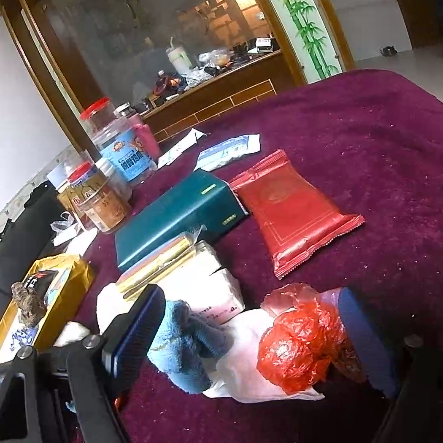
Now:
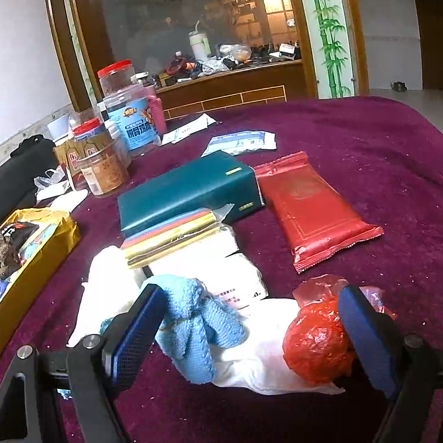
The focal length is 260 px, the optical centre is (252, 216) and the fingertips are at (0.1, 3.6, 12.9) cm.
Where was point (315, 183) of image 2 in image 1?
[293, 182]
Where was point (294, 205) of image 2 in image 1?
[271, 210]
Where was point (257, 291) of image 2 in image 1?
[233, 306]
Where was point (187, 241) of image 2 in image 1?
[169, 269]
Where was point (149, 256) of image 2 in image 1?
[140, 287]
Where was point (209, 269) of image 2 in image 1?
[192, 290]
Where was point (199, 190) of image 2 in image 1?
[179, 216]
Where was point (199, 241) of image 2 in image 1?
[180, 266]
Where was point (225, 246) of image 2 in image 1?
[206, 265]
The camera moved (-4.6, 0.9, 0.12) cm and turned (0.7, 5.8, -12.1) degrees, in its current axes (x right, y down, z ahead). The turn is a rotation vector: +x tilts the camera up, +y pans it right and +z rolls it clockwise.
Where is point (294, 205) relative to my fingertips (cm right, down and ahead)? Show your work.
Match in image 1: (271, 210)
Lens distortion: small
Corrected for the turn = (271, 210) rotated by (-0.7, -5.8, 12.1) degrees = (245, 215)
Parallax in x = 245 − 294 = -49 px
Pixels from centre = 245 − 252 = -7 px
Depth = (focal length × move right − pixels from centre × move ahead) / parallax = (260 × (-4.6) − (-7) × 0.12) / (-49) = (-1196 − (-0.84)) / (-49) = -1195.16 / (-49) = 24.4 cm
Right of the camera = (x − centre x) × depth / focal length = (294 − 252) × 24.4 / 260 = 3.9 cm
Down from the camera = (y − centre y) × depth / focal length = (205 − 216) × 24.4 / 260 = -1.0 cm
From the fingertips = (right, down, depth) − fingertips = (3.9, -1.0, 24.4) − (0.1, 3.6, 12.9) = (3.8, -4.6, 11.5) cm
Between the fingers? no
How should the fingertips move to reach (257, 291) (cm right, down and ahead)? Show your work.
Match in image 1: (233, 306)
Lens distortion: small
Corrected for the turn = (233, 306) rotated by (-0.7, -5.8, 12.1) degrees = (187, 302)
Parallax in x = 187 − 257 = -70 px
Pixels from centre = 187 − 252 = -65 px
Depth = (focal length × move right − pixels from centre × move ahead) / parallax = (260 × (-4.6) − (-65) × 0.12) / (-70) = (-1196 − (-7.8)) / (-70) = -1188.2 / (-70) = 17.0 cm
Right of the camera ≈ 0.3 cm
Down from the camera ≈ 5.1 cm
From the fingertips = (right, down, depth) − fingertips = (0.3, 5.1, 17.0) − (0.1, 3.6, 12.9) = (0.2, 1.5, 4.1) cm
Between the fingers? no
